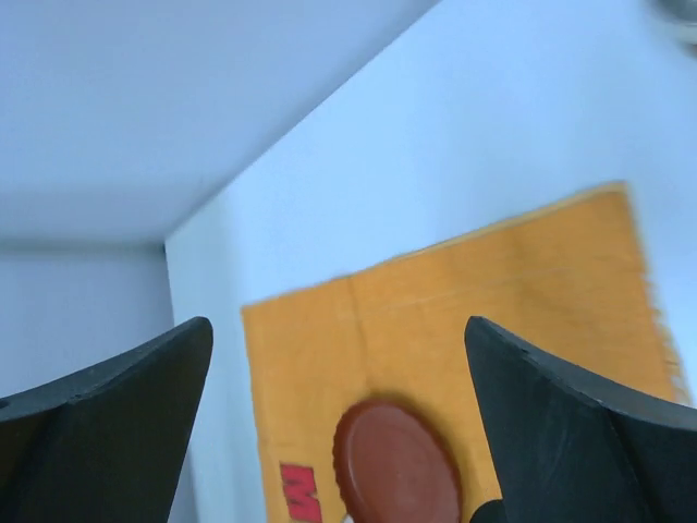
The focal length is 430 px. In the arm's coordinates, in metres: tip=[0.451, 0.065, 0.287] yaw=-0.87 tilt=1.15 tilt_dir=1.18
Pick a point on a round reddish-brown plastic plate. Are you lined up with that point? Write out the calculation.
Round reddish-brown plastic plate: pixel (395, 469)
Going straight down, the gripper lands at: (578, 309)
Error right in the image ≈ -0.192 m
Error up in the image ≈ -0.177 m
Image right, in the arm's axes = (cos(yaw), sin(yaw)) = (cos(-0.87), sin(-0.87)) = (0.645, -0.764)
Image up, in the arm's axes = (-sin(yaw), cos(yaw)) = (0.764, 0.645)
Move = error right · image right + error up · image up = -0.192 · (0.645, -0.764) + (-0.177) · (0.764, 0.645) = (-0.259, 0.033) m
Goal = tip + move = (0.451, 0.065) + (-0.259, 0.033) = (0.192, 0.098) m
Length of the move = √((-0.259)² + 0.033²) = 0.261 m
Lined up (within 0.02 m)? 0.261 ≥ 0.02, so no
